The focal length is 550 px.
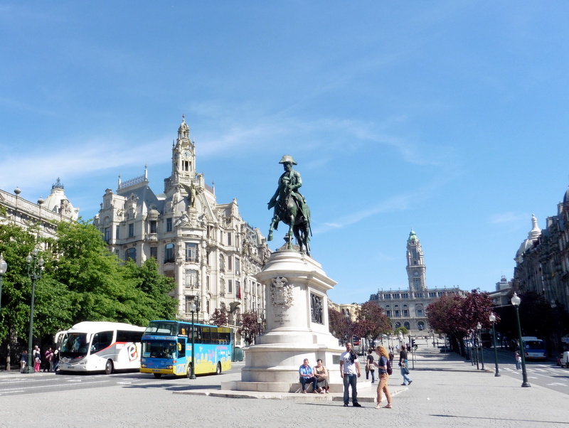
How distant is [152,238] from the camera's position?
248ft

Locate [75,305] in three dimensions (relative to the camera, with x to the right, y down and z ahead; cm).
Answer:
(-1554, 678, 4075)

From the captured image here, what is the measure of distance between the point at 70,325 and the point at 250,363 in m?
26.1

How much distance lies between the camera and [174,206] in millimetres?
76875

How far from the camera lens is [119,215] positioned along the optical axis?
7950 centimetres

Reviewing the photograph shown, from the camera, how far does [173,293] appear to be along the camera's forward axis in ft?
237

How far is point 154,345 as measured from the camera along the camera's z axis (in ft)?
101

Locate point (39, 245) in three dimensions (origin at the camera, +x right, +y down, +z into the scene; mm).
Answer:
(-18463, 2385, 41375)

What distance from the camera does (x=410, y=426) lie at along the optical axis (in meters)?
11.3

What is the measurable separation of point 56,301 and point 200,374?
38.5 feet

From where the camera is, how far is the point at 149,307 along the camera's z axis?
5503 centimetres

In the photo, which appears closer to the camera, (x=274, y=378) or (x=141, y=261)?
(x=274, y=378)

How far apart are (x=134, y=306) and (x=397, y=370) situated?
974 inches

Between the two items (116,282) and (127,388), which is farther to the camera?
(116,282)

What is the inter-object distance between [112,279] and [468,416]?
123 feet

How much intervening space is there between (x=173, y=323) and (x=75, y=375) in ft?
31.2

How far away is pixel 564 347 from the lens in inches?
2758

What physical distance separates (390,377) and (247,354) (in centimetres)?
1554

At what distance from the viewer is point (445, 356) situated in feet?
236

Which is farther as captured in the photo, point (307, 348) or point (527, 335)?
point (527, 335)

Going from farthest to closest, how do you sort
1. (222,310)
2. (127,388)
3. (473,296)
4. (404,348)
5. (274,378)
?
(222,310), (473,296), (404,348), (127,388), (274,378)

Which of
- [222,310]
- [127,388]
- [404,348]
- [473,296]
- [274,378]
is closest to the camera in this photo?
[274,378]

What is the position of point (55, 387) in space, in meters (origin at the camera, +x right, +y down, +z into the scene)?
(-9.82, 7.41, 23.50)
